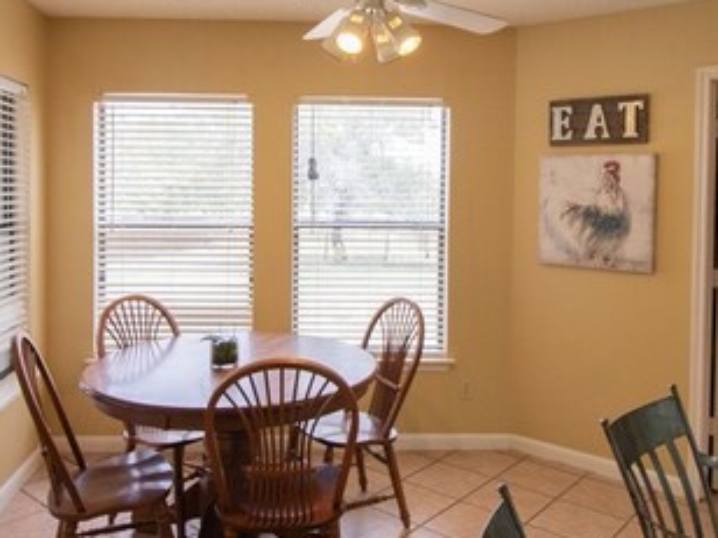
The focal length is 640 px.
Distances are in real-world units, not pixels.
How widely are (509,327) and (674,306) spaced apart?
921 millimetres

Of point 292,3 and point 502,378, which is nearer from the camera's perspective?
point 292,3

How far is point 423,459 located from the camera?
387 cm

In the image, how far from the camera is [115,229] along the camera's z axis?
371 cm

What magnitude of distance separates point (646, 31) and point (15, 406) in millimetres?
3796

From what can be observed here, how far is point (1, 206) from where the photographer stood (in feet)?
10.3

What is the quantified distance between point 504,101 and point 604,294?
1246 mm

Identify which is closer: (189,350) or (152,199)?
(189,350)

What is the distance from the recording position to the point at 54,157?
3.60m

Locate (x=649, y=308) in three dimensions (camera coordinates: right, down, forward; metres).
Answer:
(1.53, 0.19, 3.52)

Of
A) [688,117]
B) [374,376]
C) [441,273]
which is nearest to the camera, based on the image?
[374,376]

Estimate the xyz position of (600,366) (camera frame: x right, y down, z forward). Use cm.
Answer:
(133, 52, 370)

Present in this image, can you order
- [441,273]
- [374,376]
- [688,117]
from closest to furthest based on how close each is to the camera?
[374,376], [688,117], [441,273]

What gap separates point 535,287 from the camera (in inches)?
152

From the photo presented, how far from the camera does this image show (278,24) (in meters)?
3.61

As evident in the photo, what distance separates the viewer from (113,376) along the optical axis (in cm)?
261

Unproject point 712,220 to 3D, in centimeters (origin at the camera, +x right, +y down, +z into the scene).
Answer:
(179, -27, 335)

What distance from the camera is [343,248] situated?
3848 millimetres

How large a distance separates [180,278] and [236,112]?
1.03 m

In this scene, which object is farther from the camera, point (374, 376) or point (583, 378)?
point (583, 378)

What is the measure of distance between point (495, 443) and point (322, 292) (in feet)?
4.58

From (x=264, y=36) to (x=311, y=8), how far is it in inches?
17.7

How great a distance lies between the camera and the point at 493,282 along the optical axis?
12.9ft
